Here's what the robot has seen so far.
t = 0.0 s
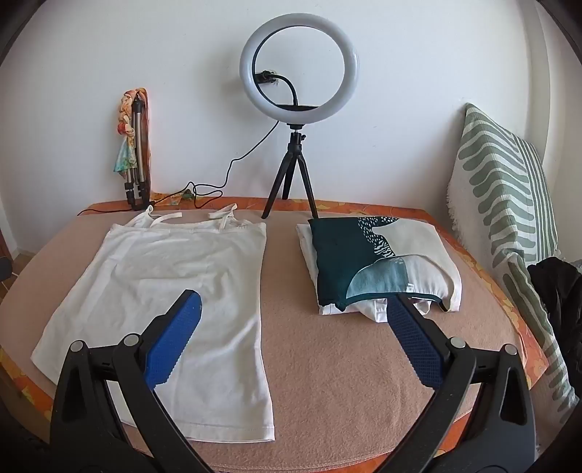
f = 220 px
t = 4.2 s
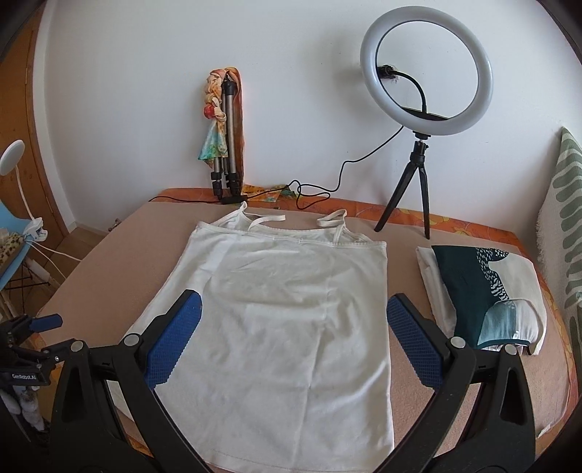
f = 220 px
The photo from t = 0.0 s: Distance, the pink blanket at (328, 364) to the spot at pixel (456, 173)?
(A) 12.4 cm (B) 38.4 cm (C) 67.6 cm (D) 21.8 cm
C
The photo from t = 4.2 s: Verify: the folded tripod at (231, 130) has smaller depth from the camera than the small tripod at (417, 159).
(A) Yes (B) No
B
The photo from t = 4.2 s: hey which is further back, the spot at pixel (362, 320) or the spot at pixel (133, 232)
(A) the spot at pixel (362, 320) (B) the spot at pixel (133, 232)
B
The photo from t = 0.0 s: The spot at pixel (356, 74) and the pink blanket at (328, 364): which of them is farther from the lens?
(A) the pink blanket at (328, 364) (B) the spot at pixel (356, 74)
B
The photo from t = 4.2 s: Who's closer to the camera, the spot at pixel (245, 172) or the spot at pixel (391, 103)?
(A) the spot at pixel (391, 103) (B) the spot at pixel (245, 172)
A
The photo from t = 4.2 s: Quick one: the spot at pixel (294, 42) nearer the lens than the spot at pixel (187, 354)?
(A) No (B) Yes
A
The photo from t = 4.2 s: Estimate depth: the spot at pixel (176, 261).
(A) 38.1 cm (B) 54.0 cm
A
